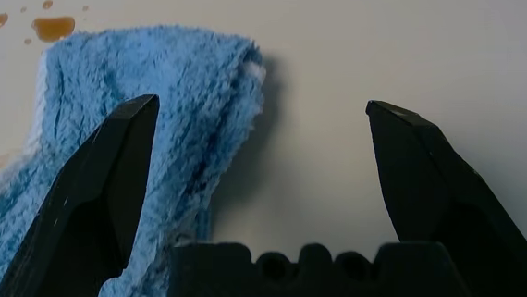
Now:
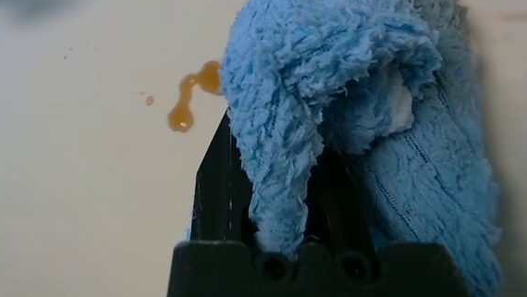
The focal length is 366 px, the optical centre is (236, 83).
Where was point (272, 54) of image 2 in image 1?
moved
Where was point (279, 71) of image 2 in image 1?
moved
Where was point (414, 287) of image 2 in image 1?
on the gripper
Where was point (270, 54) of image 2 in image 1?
moved
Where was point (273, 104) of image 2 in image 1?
moved
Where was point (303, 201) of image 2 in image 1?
on the gripper
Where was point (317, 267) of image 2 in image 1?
on the gripper
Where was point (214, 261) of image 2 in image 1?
on the gripper
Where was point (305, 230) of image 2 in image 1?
on the gripper
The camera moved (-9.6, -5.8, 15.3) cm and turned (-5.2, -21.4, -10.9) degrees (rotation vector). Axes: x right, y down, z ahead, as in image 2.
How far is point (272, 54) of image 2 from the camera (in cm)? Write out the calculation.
In image 1: it moved, so can't triangulate
Depth ≈ 7.8 cm
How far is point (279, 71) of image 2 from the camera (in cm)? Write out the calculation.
In image 1: it moved, so can't triangulate
Depth ≈ 7.8 cm
